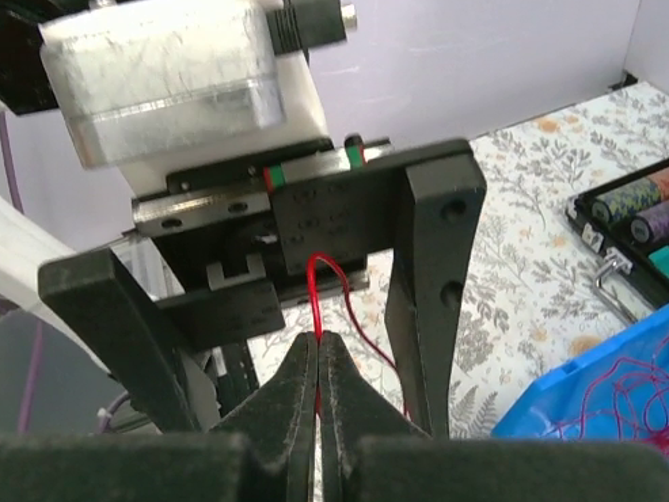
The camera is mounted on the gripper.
The surface at 380,272 is farther from the camera than the surface at 4,61 by 453 mm.
Relative to the camera, the surface at 4,281 sits at a depth of 394 mm.
The camera's distance to the surface at 633,269 comes out to 573 mm.
In the comparison between the surface at 225,428 and the surface at 377,235, the closer to the camera is the surface at 225,428.
The surface at 418,396 has a depth from the camera of 186 mm.
